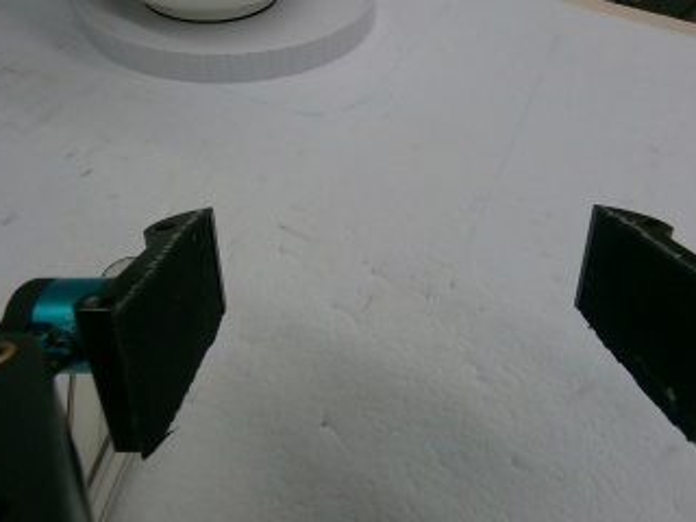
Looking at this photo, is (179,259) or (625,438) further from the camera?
(625,438)

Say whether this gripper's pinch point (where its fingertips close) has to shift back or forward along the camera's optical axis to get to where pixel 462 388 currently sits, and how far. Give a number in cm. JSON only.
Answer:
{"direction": "forward", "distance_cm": 2.7}

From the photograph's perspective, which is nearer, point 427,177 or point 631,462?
point 631,462

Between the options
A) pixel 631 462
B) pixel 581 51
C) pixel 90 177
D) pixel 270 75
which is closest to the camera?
pixel 631 462

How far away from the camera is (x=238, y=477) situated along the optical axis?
12.2cm

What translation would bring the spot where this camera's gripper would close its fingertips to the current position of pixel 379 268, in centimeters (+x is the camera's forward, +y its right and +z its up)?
(5.3, -0.1, 0.4)

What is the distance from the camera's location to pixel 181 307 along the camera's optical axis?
0.289 ft

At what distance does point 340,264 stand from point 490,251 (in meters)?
0.06

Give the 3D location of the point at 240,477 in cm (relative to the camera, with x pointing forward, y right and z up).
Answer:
(12.2, -2.8, -5.6)

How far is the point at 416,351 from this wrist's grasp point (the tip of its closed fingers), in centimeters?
4.1

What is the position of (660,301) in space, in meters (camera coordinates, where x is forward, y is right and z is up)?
(0.080, 0.054, -0.007)

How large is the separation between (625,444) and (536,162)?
12.1cm

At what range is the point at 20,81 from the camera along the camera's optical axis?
22.7cm

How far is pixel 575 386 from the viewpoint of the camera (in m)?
0.14

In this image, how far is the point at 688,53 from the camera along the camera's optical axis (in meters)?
0.27

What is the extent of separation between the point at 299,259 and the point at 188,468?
0.07 meters

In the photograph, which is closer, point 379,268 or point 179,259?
point 179,259

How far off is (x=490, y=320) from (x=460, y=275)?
0.02 metres

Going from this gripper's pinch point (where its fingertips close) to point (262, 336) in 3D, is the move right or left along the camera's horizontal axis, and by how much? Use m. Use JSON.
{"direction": "left", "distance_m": 0.039}

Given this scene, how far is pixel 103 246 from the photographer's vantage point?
6.60 inches

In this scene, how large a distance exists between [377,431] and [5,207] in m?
0.16

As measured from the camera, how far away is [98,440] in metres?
0.12

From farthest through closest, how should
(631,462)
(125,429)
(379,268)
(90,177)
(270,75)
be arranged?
(270,75), (90,177), (379,268), (631,462), (125,429)

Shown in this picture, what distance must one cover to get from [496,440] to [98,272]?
13.6 centimetres

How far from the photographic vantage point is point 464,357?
145 millimetres

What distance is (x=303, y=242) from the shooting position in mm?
172

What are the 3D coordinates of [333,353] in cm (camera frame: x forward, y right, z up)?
(14.5, -0.4, -2.8)
